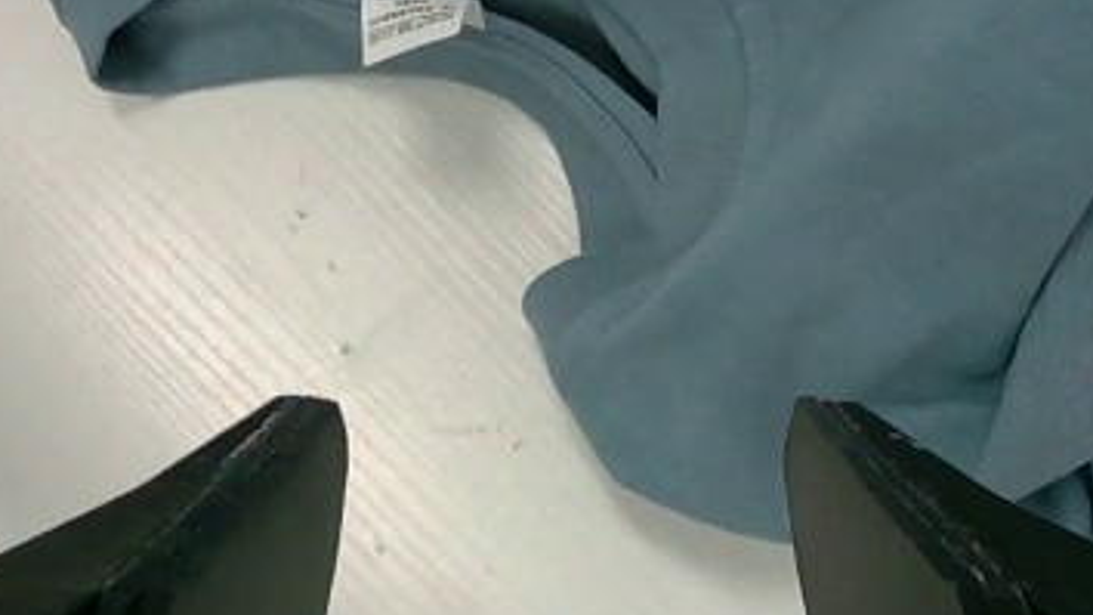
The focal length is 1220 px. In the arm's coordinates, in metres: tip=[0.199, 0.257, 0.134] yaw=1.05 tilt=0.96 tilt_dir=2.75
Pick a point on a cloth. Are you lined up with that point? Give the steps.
Cloth: at (1020, 20)
Spot straight below the gripper: (659, 403)
Offset right in the picture ≈ 0.065 m
Offset up in the picture ≈ 0.062 m
Picture right, in the arm's axes = (cos(yaw), sin(yaw)) = (cos(1.05), sin(1.05)) = (0.498, 0.867)
Picture up, in the arm's axes = (-sin(yaw), cos(yaw)) = (-0.867, 0.498)
Move = offset right × picture right + offset up × picture up = 0.065 × (0.498, 0.867) + 0.062 × (-0.867, 0.498) = (-0.021, 0.087) m
New position = tip + move = (0.199, 0.257) + (-0.021, 0.087) = (0.178, 0.344) m
Distance to move = √((-0.021)² + 0.087²) = 0.089 m
Lined up (within 0.02 m)? 0.089 ≥ 0.02, so no
